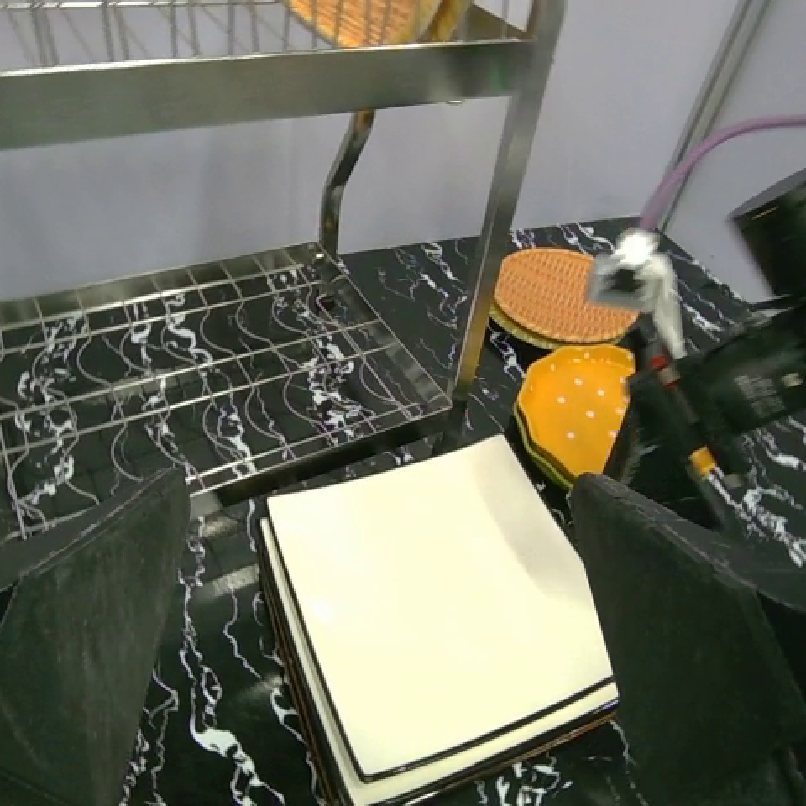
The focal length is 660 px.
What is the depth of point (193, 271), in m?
0.75
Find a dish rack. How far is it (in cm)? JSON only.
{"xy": [42, 71], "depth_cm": 25.8}
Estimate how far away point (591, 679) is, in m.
0.43
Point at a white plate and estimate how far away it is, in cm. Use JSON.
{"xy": [449, 625], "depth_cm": 45.0}
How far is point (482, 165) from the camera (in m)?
0.84
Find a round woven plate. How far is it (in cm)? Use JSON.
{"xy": [543, 284], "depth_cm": 80.6}
